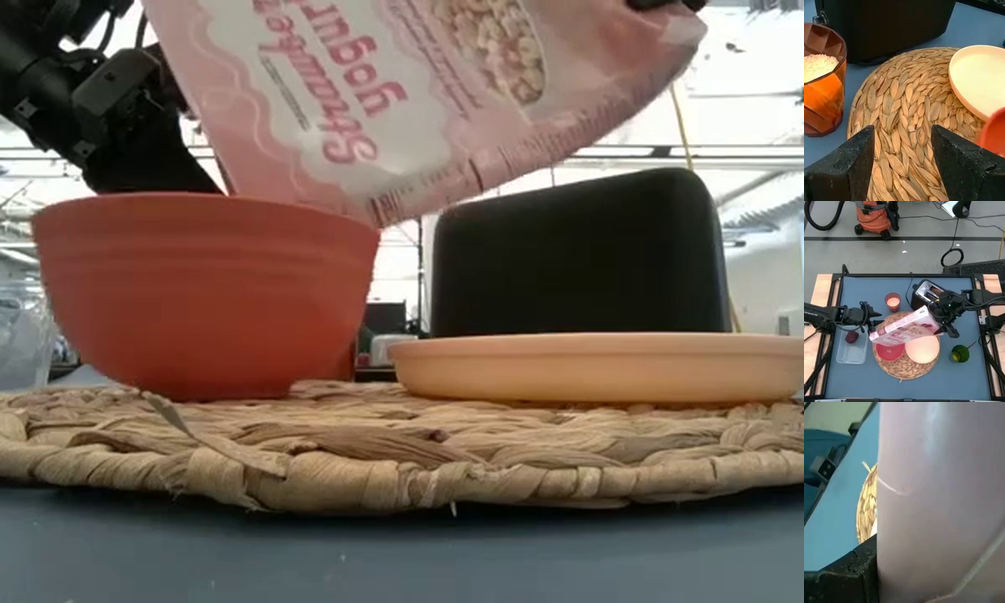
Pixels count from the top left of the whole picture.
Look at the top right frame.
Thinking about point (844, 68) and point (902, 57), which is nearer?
point (844, 68)

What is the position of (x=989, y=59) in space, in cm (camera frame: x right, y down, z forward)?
(16.0, -7.9, 35.5)

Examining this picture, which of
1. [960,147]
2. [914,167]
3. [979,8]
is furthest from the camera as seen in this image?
[979,8]

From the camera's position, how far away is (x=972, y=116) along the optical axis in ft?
0.893

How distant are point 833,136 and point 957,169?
185 millimetres

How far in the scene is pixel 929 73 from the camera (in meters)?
0.317

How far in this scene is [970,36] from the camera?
43.1 cm

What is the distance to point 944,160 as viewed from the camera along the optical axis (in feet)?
0.302

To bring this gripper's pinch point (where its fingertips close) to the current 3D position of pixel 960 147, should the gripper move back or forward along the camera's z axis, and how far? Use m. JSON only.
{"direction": "back", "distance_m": 0.033}

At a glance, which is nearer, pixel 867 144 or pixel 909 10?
pixel 867 144

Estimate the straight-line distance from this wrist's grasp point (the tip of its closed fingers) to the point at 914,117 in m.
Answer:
0.145

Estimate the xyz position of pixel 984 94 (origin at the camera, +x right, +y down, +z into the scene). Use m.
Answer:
(0.126, -0.009, 0.297)

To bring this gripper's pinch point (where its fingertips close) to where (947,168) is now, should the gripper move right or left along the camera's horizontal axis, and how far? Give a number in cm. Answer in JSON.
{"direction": "right", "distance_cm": 2.0}

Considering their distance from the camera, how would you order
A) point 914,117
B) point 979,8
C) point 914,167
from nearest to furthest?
point 914,167 < point 914,117 < point 979,8

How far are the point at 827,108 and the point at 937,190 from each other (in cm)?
14.7

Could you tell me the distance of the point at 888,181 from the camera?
0.639 feet

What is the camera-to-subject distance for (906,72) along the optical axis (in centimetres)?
30.7

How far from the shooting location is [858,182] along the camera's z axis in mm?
66

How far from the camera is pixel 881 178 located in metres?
0.196

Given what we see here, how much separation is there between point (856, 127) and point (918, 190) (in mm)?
104

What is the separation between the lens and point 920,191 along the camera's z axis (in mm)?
195

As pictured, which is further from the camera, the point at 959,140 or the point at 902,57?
the point at 902,57

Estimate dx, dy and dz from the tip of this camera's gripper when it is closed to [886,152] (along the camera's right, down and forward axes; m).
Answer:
(-0.024, 0.043, 0.106)

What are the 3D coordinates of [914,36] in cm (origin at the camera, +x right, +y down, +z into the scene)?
(1.7, -11.8, 33.8)

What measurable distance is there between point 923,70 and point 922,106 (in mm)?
77

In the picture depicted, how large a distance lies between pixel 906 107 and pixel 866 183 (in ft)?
0.609

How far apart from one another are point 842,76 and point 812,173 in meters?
0.146
